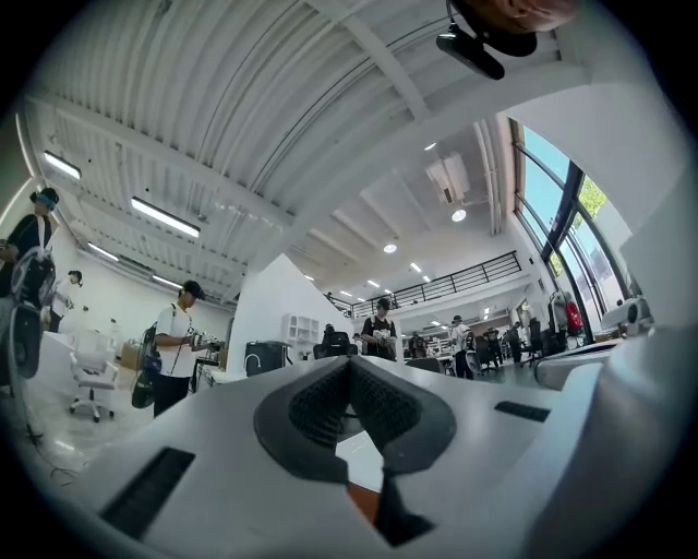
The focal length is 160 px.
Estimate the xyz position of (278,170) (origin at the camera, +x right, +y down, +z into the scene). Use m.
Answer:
(-0.754, -1.171, 1.546)

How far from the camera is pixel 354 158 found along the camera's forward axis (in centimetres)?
147.3

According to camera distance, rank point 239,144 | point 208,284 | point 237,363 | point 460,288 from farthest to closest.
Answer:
point 460,288 > point 208,284 > point 237,363 > point 239,144

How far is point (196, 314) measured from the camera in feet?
12.712

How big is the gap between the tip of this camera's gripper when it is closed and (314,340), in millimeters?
4761

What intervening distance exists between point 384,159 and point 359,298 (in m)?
8.886

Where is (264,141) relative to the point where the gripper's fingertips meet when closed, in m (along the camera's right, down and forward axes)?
(-0.817, -1.383, 1.121)

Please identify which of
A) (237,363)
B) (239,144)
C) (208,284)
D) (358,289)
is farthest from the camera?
(358,289)

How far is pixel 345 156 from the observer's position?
4.754 ft

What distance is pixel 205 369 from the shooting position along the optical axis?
1964mm

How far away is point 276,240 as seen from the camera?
235.4 cm

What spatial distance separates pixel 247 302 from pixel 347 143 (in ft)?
9.800

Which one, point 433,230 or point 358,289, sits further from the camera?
point 358,289

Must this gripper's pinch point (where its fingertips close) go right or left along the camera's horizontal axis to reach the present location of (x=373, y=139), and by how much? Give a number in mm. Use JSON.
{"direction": "right", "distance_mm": 244}

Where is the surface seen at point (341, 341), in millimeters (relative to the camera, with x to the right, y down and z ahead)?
(-64, 758, 1867)

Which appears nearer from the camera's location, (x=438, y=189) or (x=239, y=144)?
(x=239, y=144)

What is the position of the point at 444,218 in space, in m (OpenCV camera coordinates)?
(4.217, -2.536, 6.316)

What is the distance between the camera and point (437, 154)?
3.733m

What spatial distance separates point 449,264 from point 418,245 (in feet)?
5.762

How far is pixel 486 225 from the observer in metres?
5.422

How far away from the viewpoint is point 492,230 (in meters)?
5.072

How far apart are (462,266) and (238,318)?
752.0cm

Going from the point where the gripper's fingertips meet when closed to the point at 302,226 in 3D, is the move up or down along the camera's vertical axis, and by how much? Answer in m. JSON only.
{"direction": "up", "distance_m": 0.704}

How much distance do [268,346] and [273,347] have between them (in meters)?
0.078

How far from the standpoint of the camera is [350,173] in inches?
58.14

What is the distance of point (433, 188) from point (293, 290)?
5933 mm

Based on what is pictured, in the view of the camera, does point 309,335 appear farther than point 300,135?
Yes
